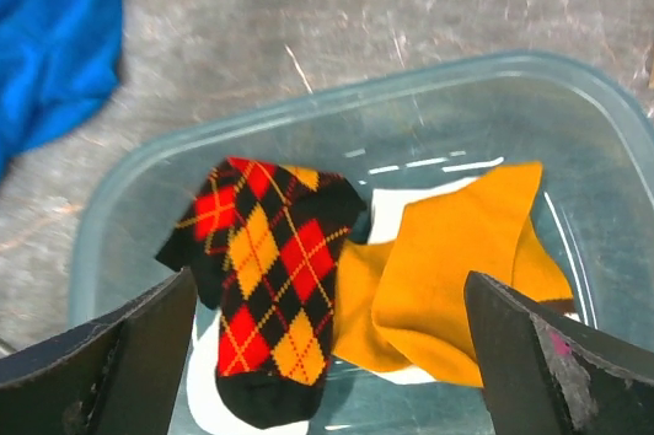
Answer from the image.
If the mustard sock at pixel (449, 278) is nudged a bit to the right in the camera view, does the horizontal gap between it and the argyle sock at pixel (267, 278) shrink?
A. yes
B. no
B. no
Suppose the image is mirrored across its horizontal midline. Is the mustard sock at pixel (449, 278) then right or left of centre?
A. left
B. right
B. right
